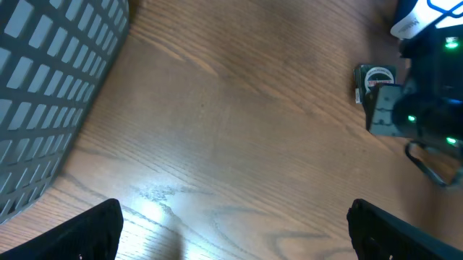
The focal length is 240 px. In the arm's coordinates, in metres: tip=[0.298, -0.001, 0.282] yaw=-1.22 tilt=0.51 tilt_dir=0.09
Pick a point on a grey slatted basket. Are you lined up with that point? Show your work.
Grey slatted basket: at (63, 35)
Where the gripper would land: (206, 157)
Gap right in the picture ~ -0.139 m
Gap up in the picture ~ 0.123 m
Picture right, in the arm's axes = (cos(yaw), sin(yaw)) = (cos(-1.22), sin(-1.22)) = (0.344, -0.939)
Picture up, in the arm's axes = (-sin(yaw), cos(yaw)) = (0.939, 0.344)
Move = gap right * picture right + gap up * picture up = -0.139 * (0.344, -0.939) + 0.123 * (0.939, 0.344) = (0.068, 0.173) m
Goal = tip + move = (0.298, -0.001) + (0.068, 0.173) = (0.366, 0.172) m
Distance to move = sqrt(0.068**2 + 0.173**2) = 0.186 m
Lined up (within 0.02 m)? 0.186 >= 0.02, so no
